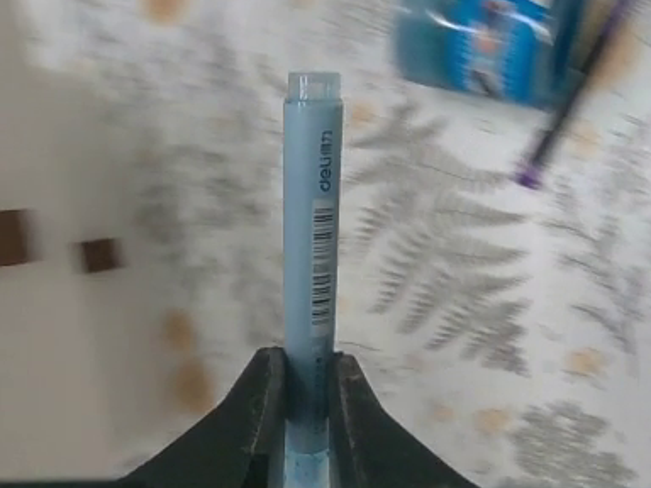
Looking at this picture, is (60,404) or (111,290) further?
(111,290)

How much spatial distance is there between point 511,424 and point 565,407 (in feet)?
0.098

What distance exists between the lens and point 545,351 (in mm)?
339

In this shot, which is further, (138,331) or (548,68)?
(138,331)

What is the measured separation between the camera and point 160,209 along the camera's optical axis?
17.83 inches

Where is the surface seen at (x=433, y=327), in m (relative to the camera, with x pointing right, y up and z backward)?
(0.059, -0.047, -0.366)

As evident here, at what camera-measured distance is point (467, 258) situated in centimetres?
35.5

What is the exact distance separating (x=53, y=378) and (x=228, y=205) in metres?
0.190

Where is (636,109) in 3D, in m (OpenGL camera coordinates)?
(0.145, 0.062, -0.315)

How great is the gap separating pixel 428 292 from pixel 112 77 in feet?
0.878

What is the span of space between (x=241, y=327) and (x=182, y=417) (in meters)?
0.086

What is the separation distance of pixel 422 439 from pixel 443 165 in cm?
15.4

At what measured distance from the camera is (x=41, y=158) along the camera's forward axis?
0.899 ft

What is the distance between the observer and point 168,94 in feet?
1.454

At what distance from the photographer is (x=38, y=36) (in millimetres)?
498

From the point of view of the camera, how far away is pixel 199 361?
0.446 metres

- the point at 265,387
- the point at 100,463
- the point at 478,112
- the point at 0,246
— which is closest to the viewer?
the point at 265,387

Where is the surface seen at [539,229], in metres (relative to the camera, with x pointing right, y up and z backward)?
(0.108, 0.007, -0.337)

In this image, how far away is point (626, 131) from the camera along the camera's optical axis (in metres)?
0.317

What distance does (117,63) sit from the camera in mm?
463

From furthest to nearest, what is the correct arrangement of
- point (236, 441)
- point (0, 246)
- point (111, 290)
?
point (111, 290) > point (0, 246) > point (236, 441)

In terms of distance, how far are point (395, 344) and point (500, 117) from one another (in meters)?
0.135

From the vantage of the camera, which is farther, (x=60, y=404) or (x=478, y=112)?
(x=478, y=112)
